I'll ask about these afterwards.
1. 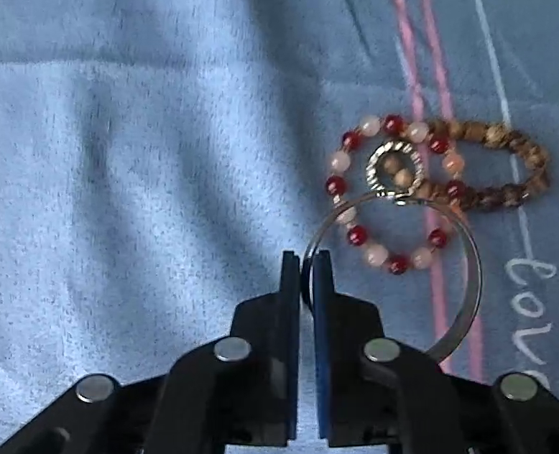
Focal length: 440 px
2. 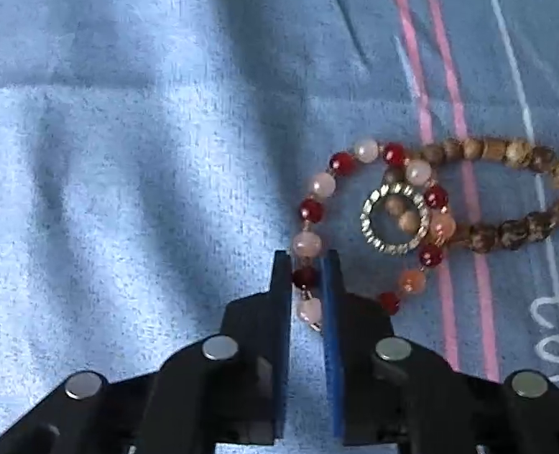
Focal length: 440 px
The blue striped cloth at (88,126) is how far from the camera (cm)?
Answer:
~14.3cm
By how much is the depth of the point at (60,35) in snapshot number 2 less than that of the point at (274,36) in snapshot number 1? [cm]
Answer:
2.8cm
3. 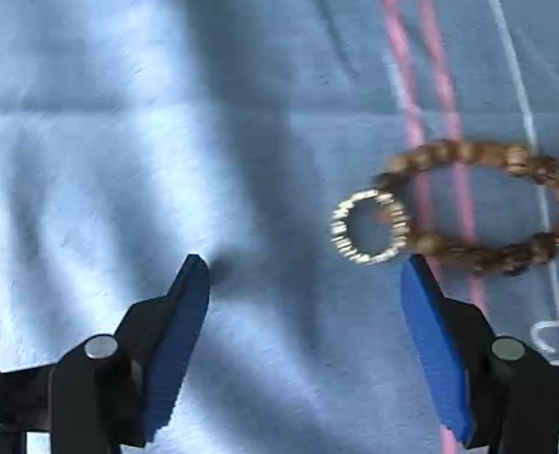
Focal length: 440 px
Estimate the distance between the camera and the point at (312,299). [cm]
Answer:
~13.2cm
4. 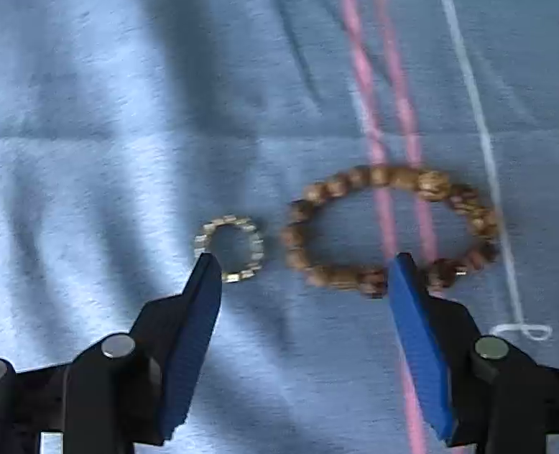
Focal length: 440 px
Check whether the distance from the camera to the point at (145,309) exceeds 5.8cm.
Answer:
yes
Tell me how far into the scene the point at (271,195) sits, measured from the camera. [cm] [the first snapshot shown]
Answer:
~16.5cm
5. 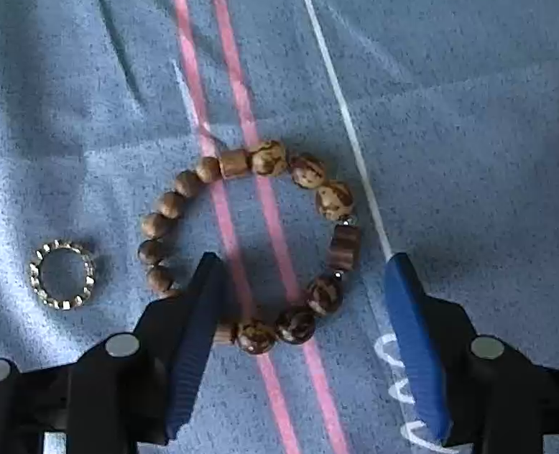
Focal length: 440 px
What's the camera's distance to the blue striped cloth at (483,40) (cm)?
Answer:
~14.1cm
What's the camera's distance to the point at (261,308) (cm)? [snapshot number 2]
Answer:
~9.8cm
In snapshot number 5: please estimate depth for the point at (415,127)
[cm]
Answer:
~13.8cm
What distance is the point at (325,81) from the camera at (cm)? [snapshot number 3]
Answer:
~13.9cm
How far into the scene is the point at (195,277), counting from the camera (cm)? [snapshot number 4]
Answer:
~10.6cm
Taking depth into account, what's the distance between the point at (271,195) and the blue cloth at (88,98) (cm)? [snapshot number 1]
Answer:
~8.7cm
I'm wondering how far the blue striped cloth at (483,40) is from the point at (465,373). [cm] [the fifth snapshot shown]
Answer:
~12.4cm
